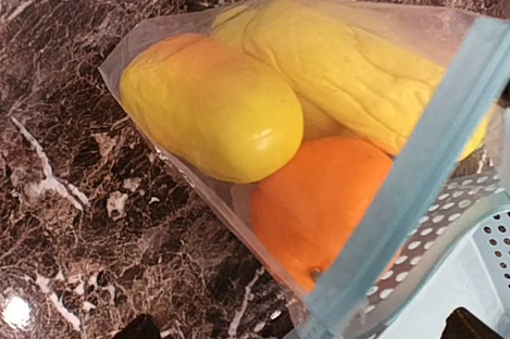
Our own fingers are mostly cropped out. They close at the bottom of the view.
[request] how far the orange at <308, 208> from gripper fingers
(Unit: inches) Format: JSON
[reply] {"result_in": 2}
